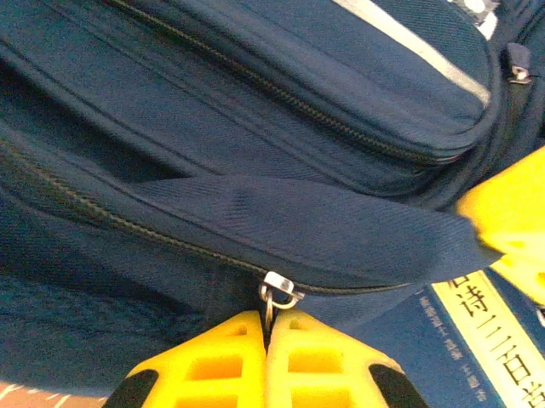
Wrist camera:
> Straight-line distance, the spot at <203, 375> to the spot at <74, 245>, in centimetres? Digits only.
4.9
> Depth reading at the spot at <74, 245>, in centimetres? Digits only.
8.8
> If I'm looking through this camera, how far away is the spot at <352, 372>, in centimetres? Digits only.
6.1
